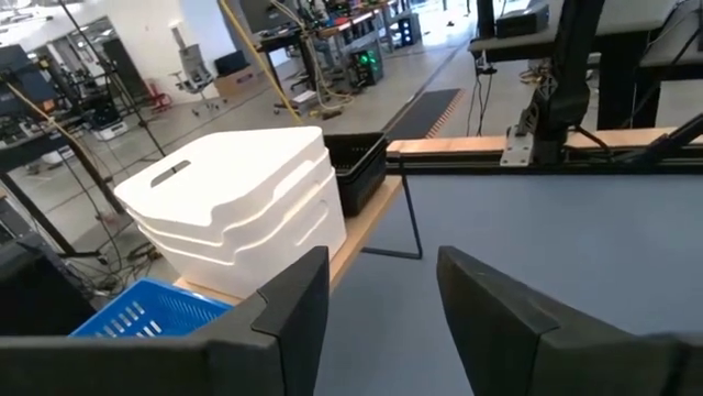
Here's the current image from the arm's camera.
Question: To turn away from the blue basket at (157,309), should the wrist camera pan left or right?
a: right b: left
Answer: a

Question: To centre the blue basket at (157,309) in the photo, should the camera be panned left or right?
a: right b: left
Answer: b

